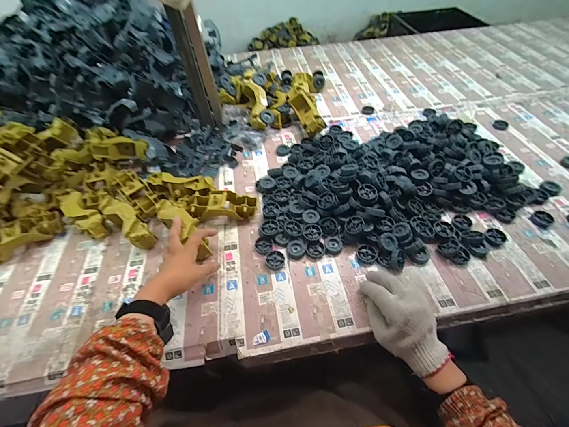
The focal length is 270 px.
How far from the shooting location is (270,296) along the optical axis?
0.50 meters

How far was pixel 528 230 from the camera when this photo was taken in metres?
0.56

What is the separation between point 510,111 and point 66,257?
122.2 centimetres

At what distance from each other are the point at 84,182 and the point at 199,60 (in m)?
0.41

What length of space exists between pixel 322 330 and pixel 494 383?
3.170ft

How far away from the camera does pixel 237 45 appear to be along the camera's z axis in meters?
2.05

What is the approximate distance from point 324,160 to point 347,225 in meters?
0.20

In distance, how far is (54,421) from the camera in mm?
251

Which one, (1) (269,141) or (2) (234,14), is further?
(2) (234,14)

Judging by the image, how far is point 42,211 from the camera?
0.62m

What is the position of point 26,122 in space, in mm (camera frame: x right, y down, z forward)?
(-660, -232, 684)

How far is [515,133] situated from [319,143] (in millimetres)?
537

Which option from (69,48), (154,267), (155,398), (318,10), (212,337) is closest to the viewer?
(155,398)

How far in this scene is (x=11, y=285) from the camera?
0.55 metres

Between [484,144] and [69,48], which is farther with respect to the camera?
[69,48]

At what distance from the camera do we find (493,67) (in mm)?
938

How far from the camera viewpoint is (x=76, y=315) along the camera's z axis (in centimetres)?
50.0

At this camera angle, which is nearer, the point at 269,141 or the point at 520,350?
the point at 269,141

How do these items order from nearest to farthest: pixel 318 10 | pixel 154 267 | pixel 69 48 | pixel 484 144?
1. pixel 154 267
2. pixel 484 144
3. pixel 69 48
4. pixel 318 10

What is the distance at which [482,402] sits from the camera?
374mm

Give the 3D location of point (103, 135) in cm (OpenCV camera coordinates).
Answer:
(-48.1, -20.7, 70.9)

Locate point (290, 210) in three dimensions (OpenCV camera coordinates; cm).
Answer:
(1.5, -0.7, 60.2)

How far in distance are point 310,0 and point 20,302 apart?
85.39 inches
